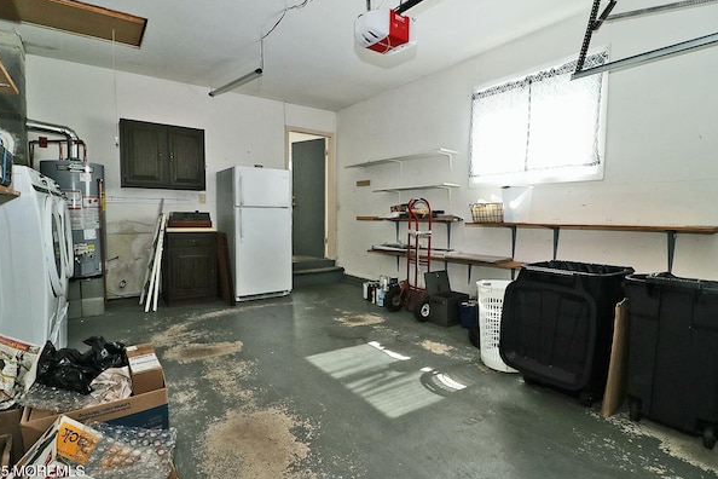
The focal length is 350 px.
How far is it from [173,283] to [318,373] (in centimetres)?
267

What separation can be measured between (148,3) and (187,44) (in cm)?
74

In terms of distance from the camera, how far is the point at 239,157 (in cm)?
543

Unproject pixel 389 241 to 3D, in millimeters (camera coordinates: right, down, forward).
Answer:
(461, 25, 5318)

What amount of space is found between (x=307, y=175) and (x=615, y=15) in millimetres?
4947

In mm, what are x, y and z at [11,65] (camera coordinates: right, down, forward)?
(-3547, -1771, 3479)

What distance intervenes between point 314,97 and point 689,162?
456 centimetres

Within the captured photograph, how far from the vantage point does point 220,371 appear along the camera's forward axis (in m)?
2.62

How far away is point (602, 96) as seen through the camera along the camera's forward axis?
308 centimetres

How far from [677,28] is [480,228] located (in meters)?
2.24

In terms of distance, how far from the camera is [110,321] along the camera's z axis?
3766 mm

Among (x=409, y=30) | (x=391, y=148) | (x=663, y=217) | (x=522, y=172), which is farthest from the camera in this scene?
(x=391, y=148)

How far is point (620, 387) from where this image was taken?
7.38 feet

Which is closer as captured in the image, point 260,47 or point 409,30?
point 409,30

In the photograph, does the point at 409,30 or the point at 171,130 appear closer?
the point at 409,30

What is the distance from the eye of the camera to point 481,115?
4016mm

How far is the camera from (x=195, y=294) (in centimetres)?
451

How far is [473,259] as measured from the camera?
3.68 metres

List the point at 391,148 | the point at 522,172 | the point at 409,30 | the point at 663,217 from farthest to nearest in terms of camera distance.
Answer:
the point at 391,148, the point at 522,172, the point at 663,217, the point at 409,30

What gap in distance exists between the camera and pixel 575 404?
2.29 meters

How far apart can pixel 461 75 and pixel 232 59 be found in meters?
2.75

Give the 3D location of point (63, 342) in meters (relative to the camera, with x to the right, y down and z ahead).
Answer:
(-2.52, 0.88, 2.94)

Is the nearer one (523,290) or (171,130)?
(523,290)
